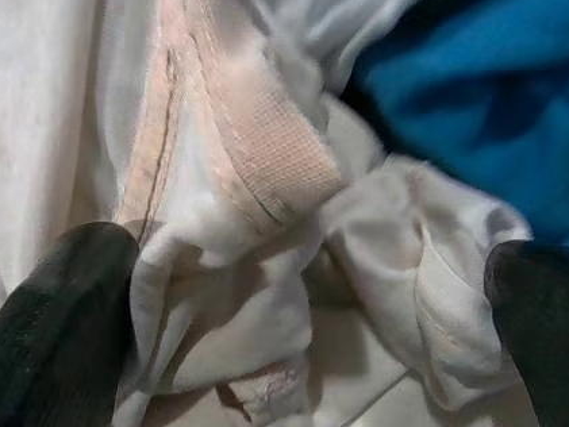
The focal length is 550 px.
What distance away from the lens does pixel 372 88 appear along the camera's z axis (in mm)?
131

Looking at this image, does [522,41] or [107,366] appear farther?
[522,41]

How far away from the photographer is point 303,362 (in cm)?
11.2

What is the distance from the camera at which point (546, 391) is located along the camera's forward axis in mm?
81

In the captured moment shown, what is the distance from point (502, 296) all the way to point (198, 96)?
6.3 cm

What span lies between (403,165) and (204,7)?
0.06 metres

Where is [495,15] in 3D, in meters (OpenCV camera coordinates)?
(0.046, -0.043, 0.120)

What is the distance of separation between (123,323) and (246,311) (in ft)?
0.07

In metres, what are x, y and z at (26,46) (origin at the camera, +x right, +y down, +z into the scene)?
(-0.054, -0.035, 0.113)

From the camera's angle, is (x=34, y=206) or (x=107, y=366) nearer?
(x=107, y=366)

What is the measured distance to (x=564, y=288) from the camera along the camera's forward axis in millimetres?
80

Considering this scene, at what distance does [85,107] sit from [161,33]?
24mm

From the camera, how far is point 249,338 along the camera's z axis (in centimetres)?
9.4

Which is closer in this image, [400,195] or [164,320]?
[164,320]

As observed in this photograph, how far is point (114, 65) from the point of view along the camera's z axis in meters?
0.11

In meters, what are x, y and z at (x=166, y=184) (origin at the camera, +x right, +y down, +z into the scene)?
(-0.021, -0.005, 0.097)

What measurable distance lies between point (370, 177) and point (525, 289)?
0.141 ft

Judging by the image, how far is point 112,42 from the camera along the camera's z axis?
10.9 centimetres

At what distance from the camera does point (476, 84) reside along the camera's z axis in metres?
0.12

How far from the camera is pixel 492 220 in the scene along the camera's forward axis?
110 millimetres
